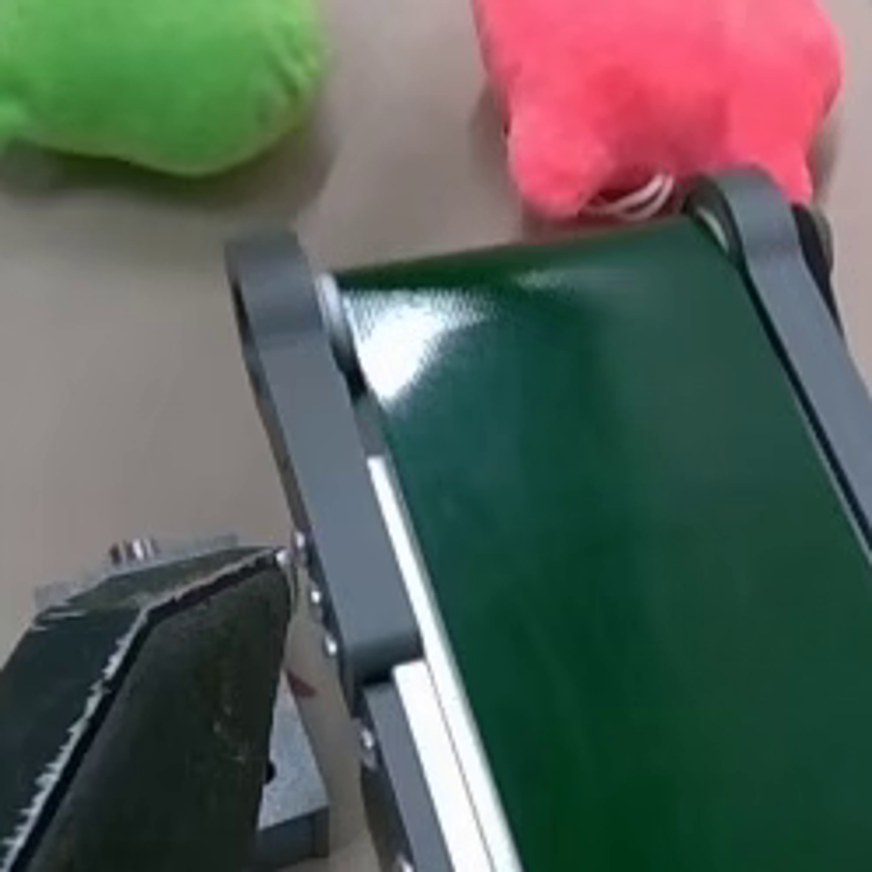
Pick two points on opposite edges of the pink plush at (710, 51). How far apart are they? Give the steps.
Physical size ≈ 8.8 cm
Endpoints: (485, 70), (838, 41)
Size in the image = √((838 - 485)² + (70 - 41)²) = 354 px
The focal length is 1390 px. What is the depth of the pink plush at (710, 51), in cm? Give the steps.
Distance = focal length × physical size / size in the image = 1390 × 8.8 / 354 = 34.6 cm
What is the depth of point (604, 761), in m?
0.214
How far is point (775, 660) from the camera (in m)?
0.229
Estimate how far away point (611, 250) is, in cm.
26.7
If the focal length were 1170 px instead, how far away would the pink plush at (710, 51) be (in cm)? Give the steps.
Distance = focal length × physical size / size in the image = 1170 × 8.8 / 354 = 29.1 cm
